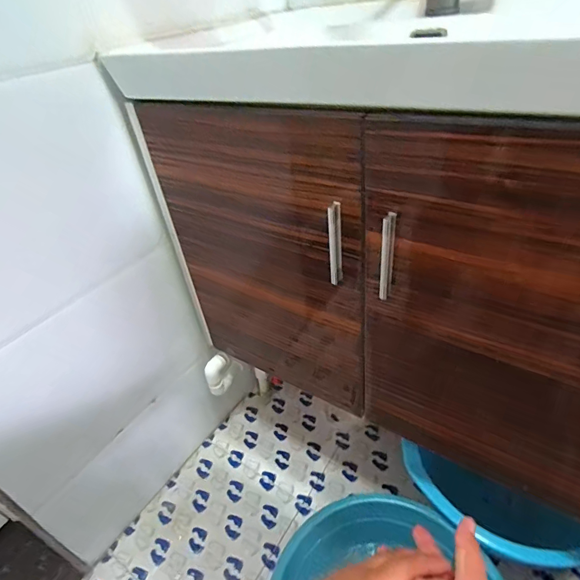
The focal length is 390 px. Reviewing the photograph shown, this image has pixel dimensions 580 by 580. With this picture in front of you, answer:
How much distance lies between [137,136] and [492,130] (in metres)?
0.481

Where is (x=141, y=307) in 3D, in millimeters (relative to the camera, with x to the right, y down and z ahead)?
(-270, 33, 706)

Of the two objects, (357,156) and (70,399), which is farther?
(70,399)

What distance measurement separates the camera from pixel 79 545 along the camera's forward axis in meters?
0.750

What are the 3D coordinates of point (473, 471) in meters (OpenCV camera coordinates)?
(0.429, 0.424, 0.906)

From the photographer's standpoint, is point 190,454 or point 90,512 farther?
point 190,454

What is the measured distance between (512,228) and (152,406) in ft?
2.368

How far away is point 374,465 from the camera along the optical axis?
90.8cm

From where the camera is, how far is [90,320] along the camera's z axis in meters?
0.638

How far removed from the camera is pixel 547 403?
844 mm

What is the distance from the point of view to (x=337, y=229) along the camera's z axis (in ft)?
1.495

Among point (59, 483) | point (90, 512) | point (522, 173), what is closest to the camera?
point (522, 173)

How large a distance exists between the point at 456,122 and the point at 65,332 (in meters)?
0.607

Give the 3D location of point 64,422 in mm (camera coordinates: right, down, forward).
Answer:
(-386, 227, 664)

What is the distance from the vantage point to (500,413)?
35.52 inches

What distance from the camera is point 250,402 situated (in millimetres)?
1068

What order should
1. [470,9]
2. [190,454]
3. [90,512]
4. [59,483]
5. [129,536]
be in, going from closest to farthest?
[470,9] → [59,483] → [90,512] → [129,536] → [190,454]

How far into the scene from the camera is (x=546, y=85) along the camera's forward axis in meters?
0.405

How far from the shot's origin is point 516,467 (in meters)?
0.858

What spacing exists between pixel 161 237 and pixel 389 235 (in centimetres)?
43.3

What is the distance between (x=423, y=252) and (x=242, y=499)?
715mm

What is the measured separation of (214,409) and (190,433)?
0.081 m

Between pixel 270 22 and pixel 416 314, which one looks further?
pixel 270 22
